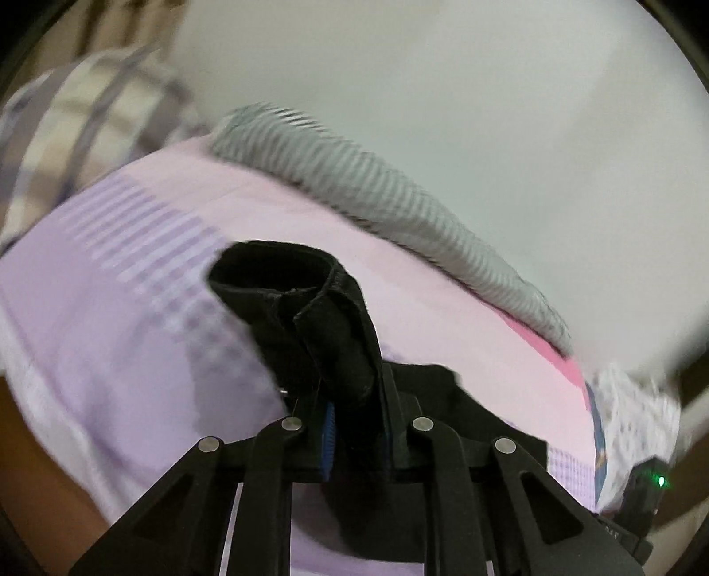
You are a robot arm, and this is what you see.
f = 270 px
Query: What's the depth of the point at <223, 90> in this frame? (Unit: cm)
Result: Around 47.9 centimetres.
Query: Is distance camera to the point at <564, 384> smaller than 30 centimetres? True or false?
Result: False
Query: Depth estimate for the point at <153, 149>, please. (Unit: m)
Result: 0.324 metres, roughly.
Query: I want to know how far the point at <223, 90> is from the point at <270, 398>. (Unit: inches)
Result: 28.2 inches or so.
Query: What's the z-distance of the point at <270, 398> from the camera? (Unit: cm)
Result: The depth is 21.8 centimetres.
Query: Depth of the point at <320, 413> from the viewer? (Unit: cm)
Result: About 8.0 centimetres.
